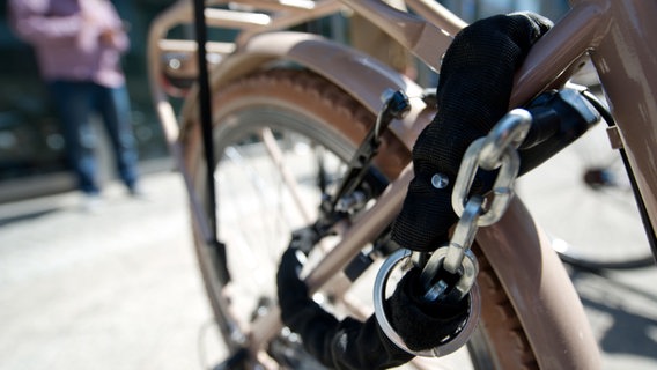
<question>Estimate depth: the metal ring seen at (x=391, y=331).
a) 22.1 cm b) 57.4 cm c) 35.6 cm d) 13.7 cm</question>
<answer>c</answer>
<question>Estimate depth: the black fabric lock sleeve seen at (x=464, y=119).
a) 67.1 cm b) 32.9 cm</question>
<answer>b</answer>
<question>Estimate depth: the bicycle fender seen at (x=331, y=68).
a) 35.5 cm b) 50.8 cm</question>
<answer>b</answer>
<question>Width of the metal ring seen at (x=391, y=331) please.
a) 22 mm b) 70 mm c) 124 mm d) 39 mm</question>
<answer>b</answer>
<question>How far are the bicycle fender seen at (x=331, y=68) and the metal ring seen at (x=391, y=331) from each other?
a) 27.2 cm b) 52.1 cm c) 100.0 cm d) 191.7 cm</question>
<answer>a</answer>
